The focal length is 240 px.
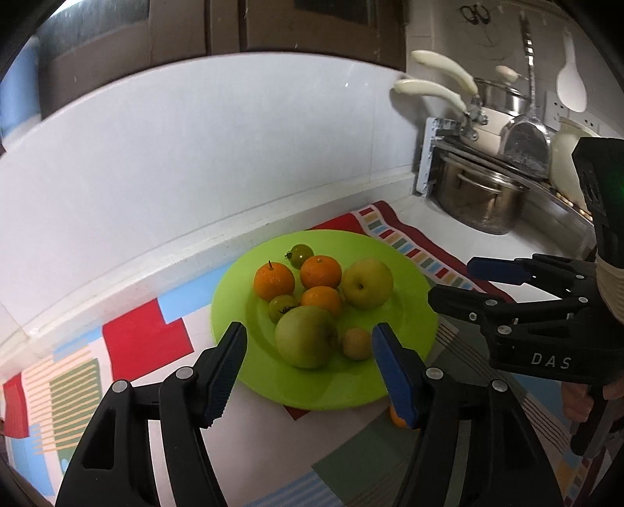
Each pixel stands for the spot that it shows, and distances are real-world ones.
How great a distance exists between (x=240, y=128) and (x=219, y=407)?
0.25m

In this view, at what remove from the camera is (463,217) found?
0.36 metres

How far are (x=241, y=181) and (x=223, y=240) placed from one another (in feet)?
0.23

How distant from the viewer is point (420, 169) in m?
0.40

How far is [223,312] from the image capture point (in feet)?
0.71

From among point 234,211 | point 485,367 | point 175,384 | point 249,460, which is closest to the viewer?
point 175,384

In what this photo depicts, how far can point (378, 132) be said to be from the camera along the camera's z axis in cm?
33.2

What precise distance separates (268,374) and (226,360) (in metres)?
0.10

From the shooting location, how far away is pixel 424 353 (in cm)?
17.4

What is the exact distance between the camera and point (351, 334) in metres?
0.18

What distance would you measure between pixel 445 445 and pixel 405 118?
1.495ft

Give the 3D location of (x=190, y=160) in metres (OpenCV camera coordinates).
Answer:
(-0.121, -0.106, 0.206)

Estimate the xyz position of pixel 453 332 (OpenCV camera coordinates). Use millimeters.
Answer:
(148, 69, 207)

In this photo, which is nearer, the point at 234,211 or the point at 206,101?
the point at 206,101

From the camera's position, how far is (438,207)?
1.367 ft

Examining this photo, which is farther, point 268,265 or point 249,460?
point 268,265

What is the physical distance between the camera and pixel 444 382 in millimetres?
66
